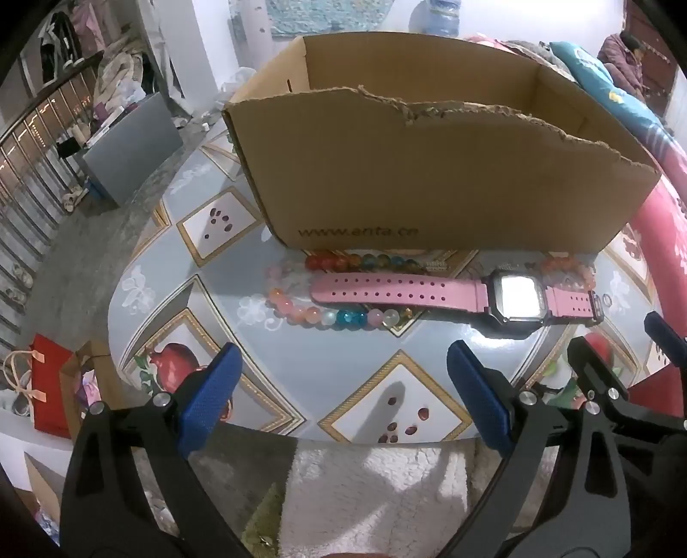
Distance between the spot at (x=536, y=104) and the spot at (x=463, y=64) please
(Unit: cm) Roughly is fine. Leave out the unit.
11
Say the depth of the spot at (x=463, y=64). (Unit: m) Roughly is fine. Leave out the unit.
0.21
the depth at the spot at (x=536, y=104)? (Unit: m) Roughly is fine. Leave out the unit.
0.22
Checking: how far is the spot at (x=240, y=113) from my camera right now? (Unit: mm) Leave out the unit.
94
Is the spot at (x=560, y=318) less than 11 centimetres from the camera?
Nope.
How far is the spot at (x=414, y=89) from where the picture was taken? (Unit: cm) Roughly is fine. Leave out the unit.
26
